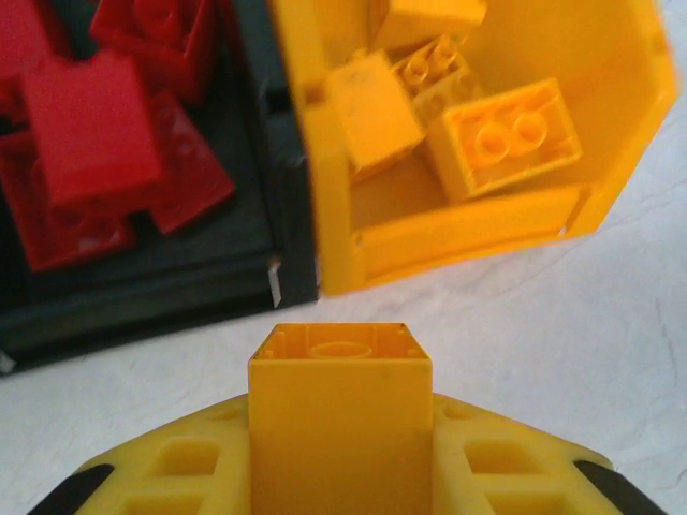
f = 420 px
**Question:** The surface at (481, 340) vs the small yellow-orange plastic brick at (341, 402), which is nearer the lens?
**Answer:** the small yellow-orange plastic brick at (341, 402)

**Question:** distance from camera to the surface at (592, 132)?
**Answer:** 15.5 centimeters

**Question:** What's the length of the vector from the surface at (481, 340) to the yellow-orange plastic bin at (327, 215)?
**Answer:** 11.3 centimeters

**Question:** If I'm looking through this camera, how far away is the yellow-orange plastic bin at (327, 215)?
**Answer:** 12.6 centimeters

